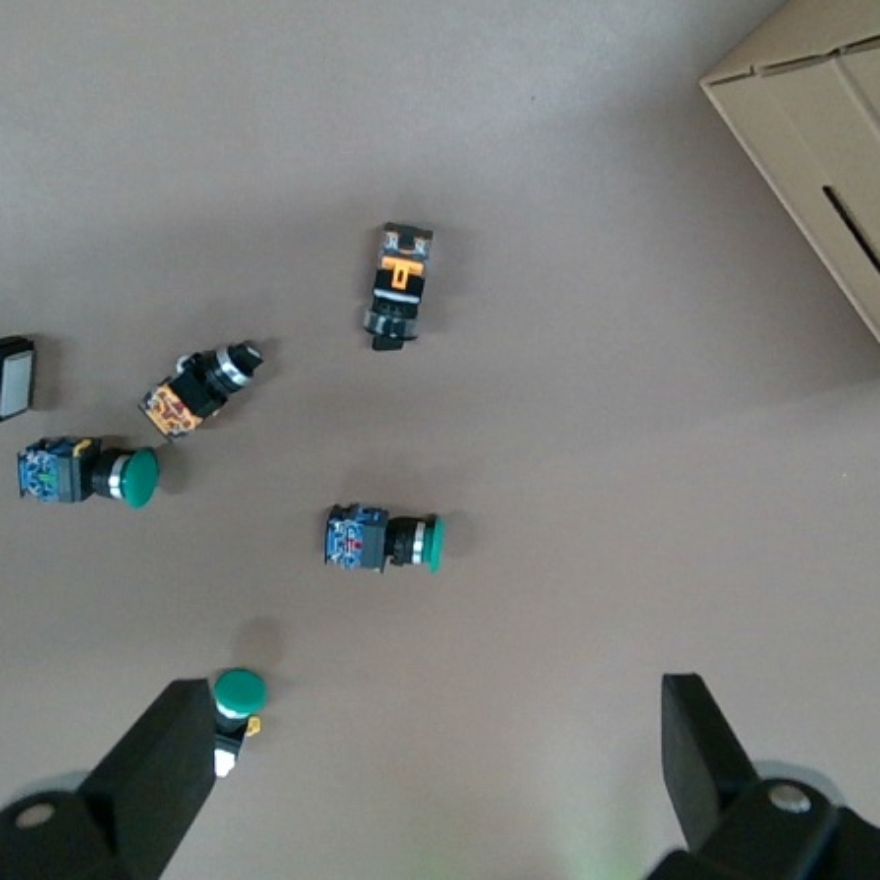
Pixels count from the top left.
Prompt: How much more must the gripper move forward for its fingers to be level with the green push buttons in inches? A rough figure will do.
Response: ~14 inches

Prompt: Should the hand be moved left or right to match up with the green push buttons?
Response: Left

